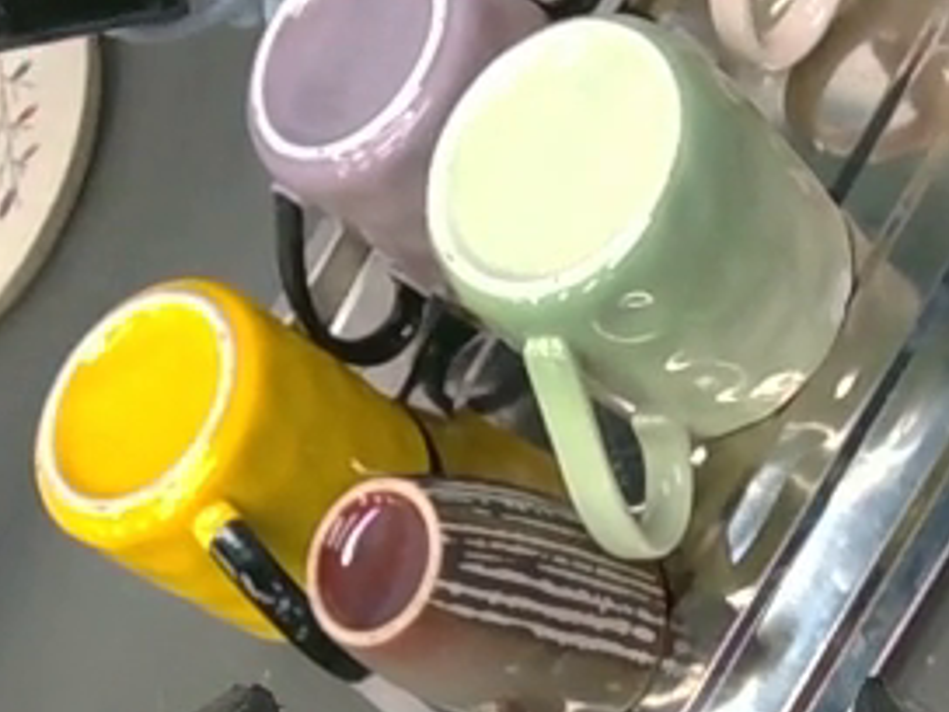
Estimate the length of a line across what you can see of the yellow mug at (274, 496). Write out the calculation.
Actual span ≈ 8.1 cm
Endpoints: (215, 611), (343, 363)
Apparent span = sqrt((343 - 215)^2 + (611 - 363)^2) = 279 px
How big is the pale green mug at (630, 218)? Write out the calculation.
Actual span ≈ 11.4 cm
Endpoints: (529, 38), (746, 425)
Apparent span = sqrt((746 - 529)^2 + (425 - 38)^2) = 444 px
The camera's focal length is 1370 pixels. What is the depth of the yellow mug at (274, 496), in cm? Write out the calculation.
Depth = focal length * actual span / apparent span = 1370 * 8.1 / 279 = 39.8 cm
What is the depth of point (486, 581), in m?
0.324
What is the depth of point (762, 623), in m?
0.366
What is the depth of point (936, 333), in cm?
36.0
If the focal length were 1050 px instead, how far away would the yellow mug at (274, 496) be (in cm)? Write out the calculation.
Depth = focal length * actual span / apparent span = 1050 * 8.1 / 279 = 30.5 cm
